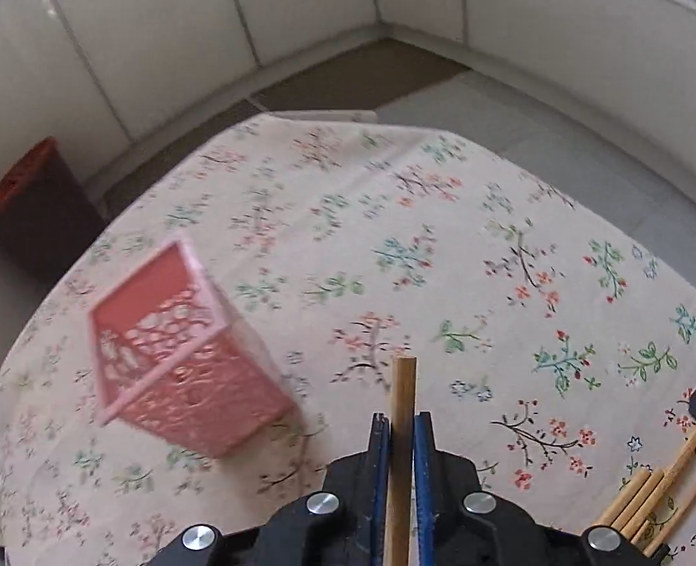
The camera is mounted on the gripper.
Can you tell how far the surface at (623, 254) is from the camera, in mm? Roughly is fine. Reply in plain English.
It's 246 millimeters away.

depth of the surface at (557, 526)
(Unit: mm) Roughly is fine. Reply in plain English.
I'd estimate 163 millimeters.

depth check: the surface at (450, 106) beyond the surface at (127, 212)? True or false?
True.

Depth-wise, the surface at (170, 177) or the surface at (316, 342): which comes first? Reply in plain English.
The surface at (316, 342) is nearer the lens.

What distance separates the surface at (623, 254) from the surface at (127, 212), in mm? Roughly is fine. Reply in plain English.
~471 millimeters

